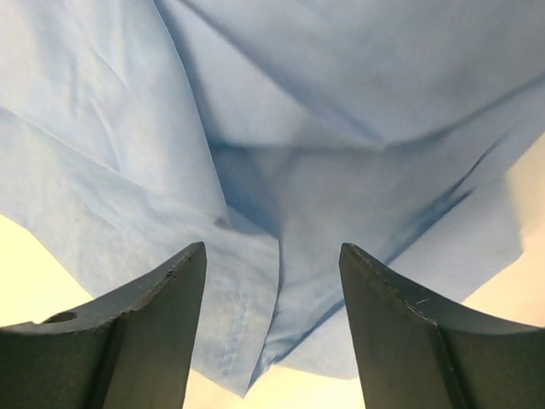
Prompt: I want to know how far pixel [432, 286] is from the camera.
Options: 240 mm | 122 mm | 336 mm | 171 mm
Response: 171 mm

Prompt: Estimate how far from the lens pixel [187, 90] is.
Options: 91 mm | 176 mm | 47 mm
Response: 176 mm

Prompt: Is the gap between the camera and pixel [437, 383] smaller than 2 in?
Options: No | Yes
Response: No

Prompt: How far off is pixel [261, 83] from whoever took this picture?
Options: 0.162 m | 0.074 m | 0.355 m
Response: 0.162 m

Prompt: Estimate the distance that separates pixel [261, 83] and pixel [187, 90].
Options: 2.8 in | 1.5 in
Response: 1.5 in

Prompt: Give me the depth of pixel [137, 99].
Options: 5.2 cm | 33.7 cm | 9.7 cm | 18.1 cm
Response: 18.1 cm

